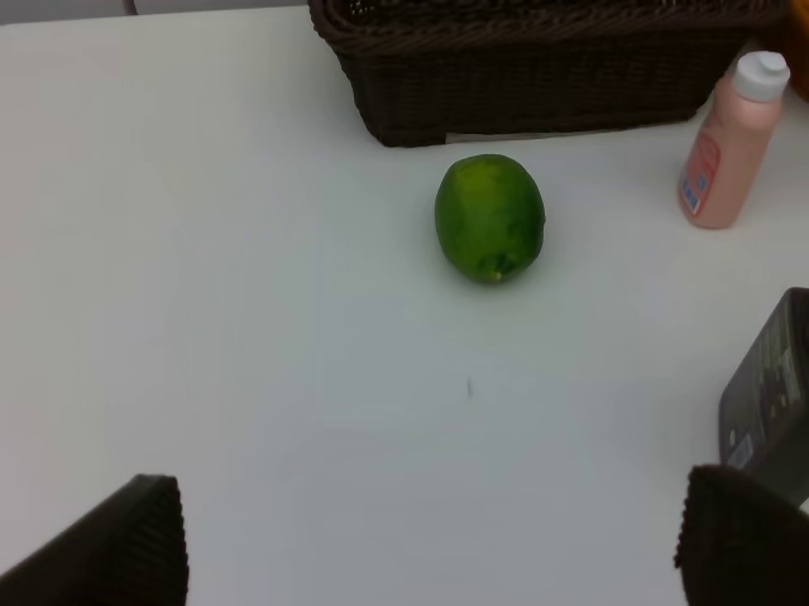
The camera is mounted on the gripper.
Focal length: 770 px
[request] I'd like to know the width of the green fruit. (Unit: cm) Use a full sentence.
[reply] Side to side, the width of the green fruit is about 6.2cm.
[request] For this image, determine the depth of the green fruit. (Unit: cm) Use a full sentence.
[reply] Looking through the camera, the green fruit is about 41.8cm away.
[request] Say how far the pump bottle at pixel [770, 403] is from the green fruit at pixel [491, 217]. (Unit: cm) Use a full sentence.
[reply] The Euclidean distance from the pump bottle to the green fruit measures 16.6cm.
